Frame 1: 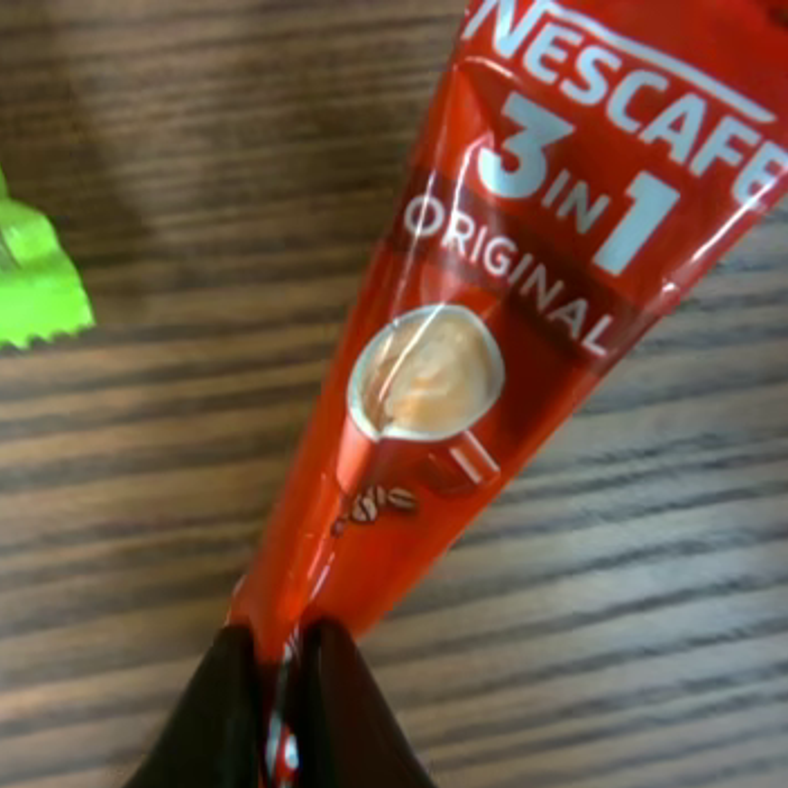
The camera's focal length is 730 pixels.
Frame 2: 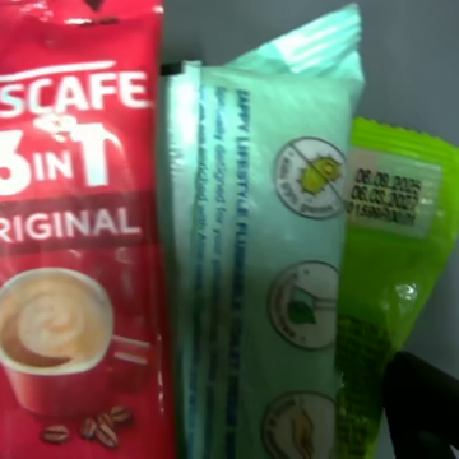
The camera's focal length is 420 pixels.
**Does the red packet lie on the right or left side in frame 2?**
left

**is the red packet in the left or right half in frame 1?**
right

